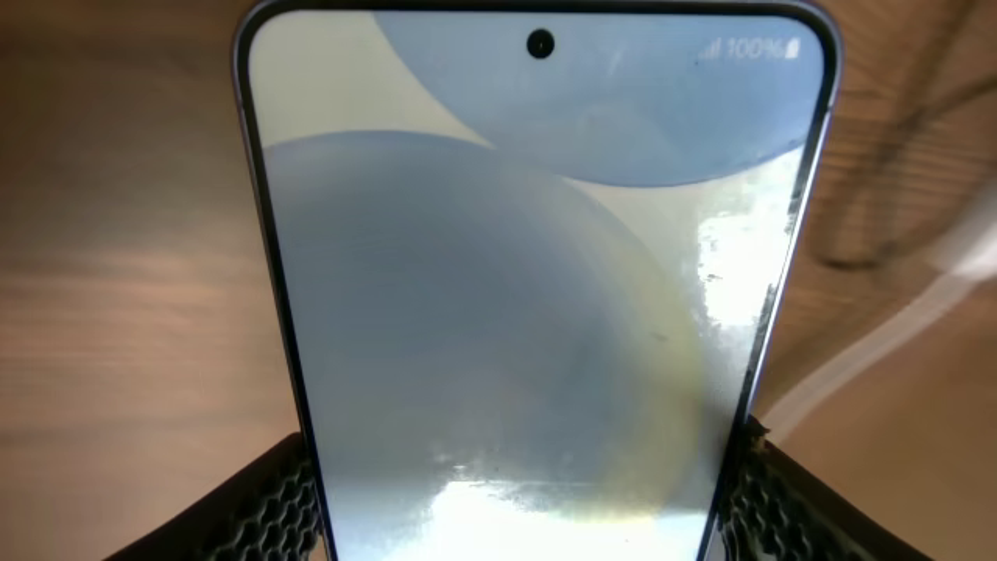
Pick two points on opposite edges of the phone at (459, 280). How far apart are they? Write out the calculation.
True size ≈ 7.5 cm
Edges: (273, 280), (782, 280)
Apparent size = 782 − 273 = 509 px
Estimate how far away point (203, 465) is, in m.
0.210
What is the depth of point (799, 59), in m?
0.063
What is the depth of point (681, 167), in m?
0.068
